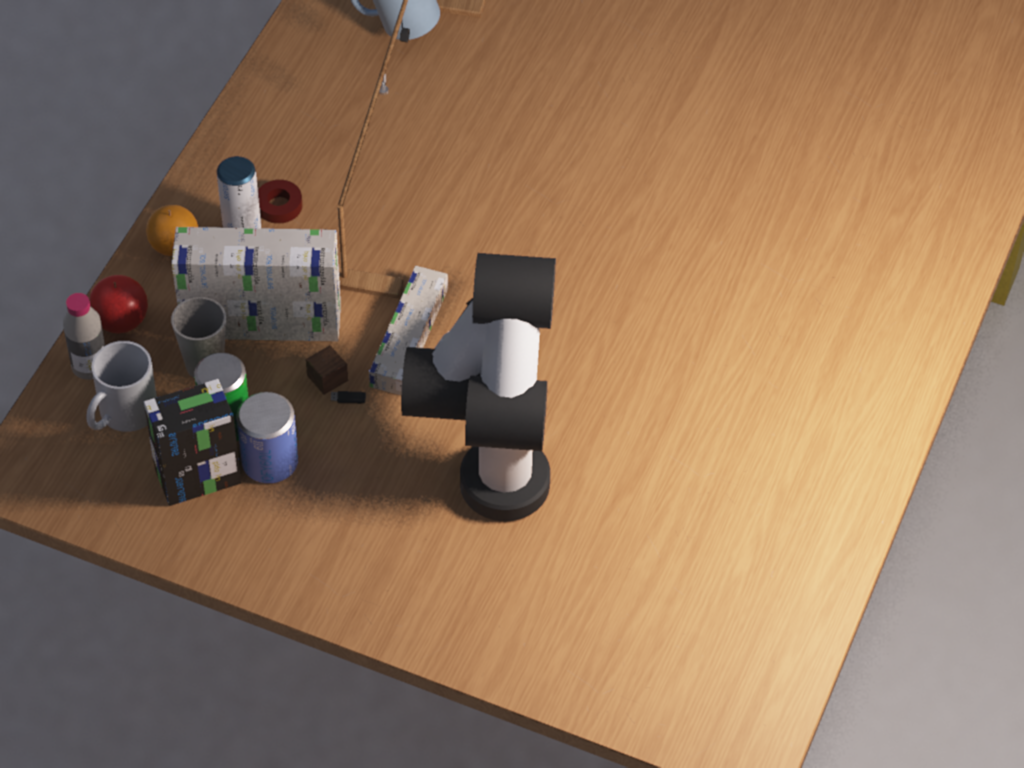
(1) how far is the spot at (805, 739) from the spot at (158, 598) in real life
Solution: roughly 5.0 feet
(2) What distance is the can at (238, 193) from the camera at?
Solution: roughly 12.0 feet
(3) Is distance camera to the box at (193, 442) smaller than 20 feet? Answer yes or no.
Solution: yes
